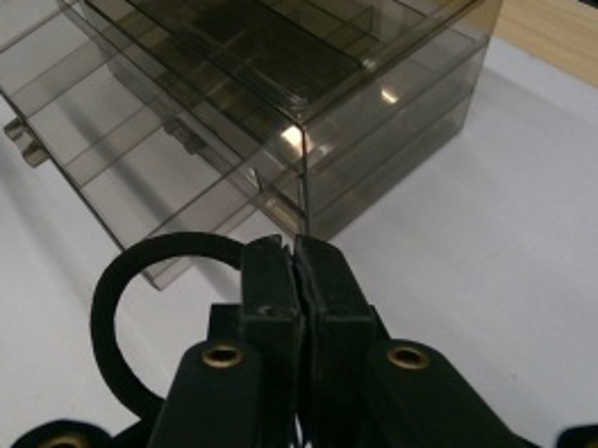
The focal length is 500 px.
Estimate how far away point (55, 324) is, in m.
0.29
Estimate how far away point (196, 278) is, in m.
0.29
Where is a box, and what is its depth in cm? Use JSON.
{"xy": [223, 92], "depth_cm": 24.3}
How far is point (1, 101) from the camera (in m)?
0.41
